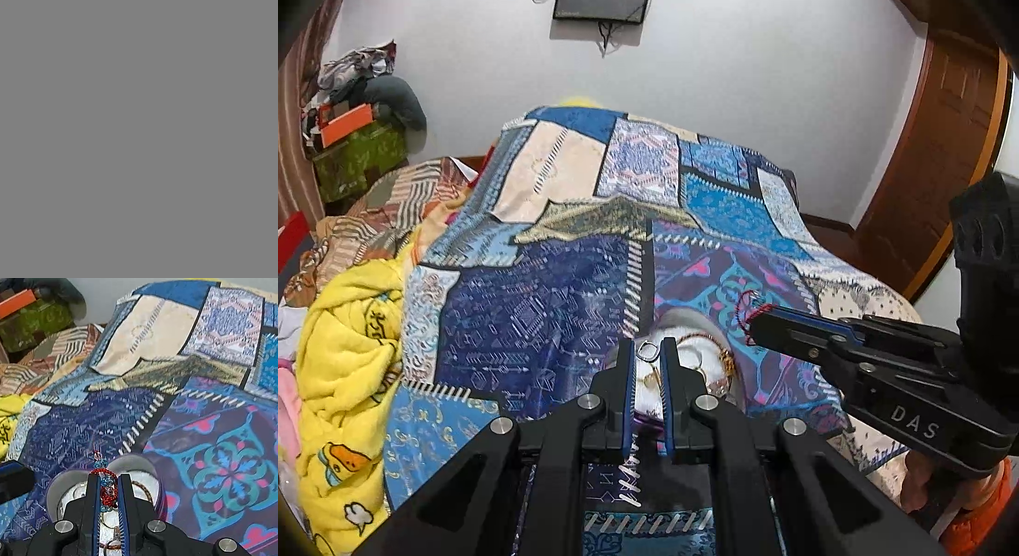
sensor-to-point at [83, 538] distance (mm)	70
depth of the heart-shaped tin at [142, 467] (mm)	191
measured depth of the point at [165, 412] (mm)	266
